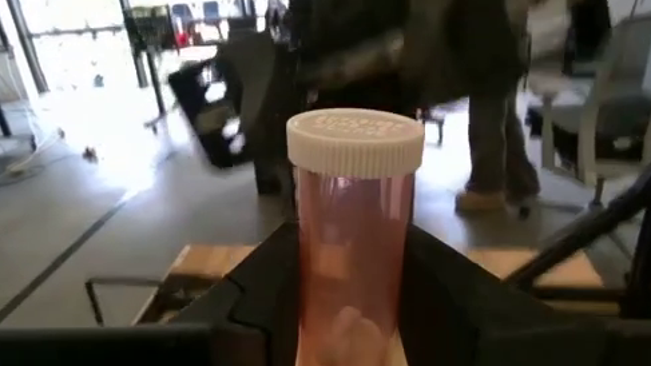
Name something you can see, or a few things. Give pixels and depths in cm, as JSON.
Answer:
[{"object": "pinkish-red medicine bottle", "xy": [353, 270], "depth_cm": 8.6}]

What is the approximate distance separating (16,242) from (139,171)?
1.073 m

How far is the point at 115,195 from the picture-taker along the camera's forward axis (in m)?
3.103

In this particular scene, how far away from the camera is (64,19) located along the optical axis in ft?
14.149

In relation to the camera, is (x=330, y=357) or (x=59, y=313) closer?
(x=330, y=357)

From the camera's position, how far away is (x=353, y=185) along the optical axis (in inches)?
3.07

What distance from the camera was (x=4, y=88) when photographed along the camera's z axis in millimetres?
4046

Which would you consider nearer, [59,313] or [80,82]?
[59,313]

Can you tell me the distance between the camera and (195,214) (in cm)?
278.3

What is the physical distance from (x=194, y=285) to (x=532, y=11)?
715 mm

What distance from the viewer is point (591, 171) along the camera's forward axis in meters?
1.819

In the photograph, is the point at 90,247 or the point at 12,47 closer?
the point at 90,247

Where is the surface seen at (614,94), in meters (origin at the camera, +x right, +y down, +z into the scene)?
(1.180, -0.366, 1.813)

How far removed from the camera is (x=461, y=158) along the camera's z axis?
3.235 metres

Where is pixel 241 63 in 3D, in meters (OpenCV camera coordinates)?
(-0.036, -0.052, 0.183)

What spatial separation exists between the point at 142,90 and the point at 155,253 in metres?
2.819

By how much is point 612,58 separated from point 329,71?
1975 millimetres

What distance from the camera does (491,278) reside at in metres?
0.075
